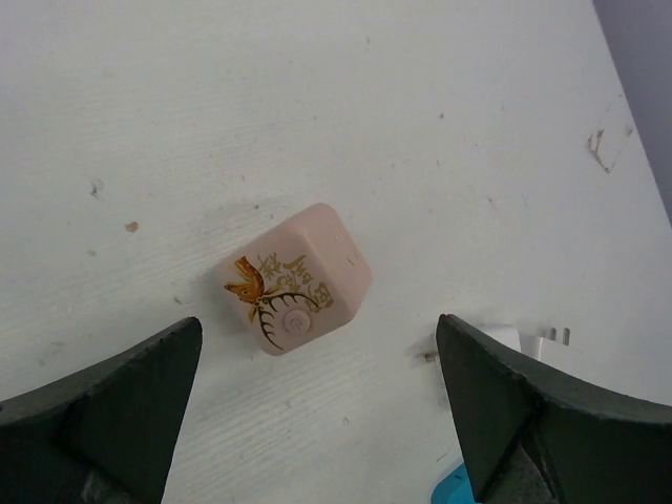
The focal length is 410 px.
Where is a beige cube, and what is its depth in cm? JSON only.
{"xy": [297, 282], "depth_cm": 19.0}
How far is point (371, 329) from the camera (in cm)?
27.9
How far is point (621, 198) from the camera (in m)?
0.43
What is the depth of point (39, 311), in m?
0.20
